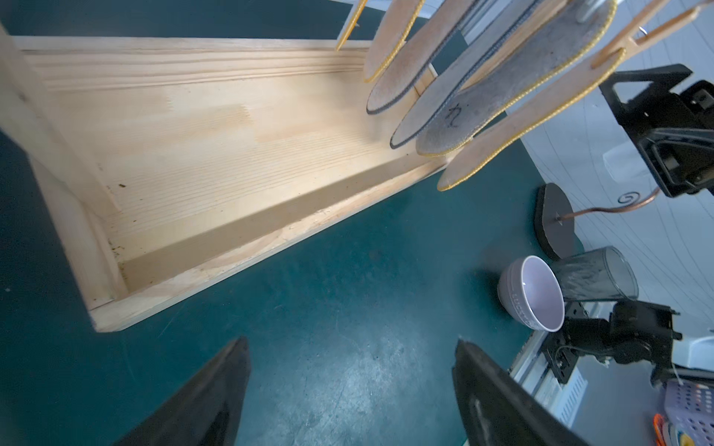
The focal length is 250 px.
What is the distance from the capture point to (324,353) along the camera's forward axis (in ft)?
0.933

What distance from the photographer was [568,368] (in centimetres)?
46.3

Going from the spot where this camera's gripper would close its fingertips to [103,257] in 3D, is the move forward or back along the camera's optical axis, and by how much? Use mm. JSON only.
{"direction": "forward", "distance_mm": 94}

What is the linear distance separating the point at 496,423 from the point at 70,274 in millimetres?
311

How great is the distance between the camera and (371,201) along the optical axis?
32.2 centimetres

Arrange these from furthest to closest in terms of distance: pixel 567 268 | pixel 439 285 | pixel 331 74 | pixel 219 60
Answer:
1. pixel 567 268
2. pixel 331 74
3. pixel 439 285
4. pixel 219 60

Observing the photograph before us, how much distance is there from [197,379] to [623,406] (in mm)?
825

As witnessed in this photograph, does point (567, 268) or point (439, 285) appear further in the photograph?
point (567, 268)

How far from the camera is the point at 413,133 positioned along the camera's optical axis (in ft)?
1.064

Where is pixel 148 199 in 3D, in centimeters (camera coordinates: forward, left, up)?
(24.9, 20.4, 1.4)

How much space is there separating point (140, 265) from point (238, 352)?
215mm

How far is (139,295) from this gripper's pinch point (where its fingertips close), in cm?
18.6

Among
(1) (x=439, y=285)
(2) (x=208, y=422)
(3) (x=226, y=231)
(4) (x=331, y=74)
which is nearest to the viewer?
(2) (x=208, y=422)

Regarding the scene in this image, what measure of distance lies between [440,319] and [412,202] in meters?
0.175

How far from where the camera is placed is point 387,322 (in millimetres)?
333

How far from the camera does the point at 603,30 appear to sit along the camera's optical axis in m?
0.200

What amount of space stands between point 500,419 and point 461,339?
35.4cm

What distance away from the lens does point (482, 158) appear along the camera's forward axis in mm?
272

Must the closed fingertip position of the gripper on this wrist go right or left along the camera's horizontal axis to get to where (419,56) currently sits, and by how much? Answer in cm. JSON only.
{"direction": "right", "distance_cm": 7.3}

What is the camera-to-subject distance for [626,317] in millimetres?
410

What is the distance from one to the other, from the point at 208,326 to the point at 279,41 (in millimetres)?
332

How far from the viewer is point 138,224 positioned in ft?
0.784

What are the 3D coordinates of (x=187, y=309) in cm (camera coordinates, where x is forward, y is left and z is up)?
(23.9, 15.8, -8.5)

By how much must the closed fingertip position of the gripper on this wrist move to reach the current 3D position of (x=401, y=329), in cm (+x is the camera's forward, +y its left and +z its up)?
(24.5, -6.6, -9.5)

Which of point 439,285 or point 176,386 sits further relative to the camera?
point 439,285

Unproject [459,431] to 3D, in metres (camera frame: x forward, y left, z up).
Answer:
(0.333, -0.141, -0.270)

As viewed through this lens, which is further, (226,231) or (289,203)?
(289,203)
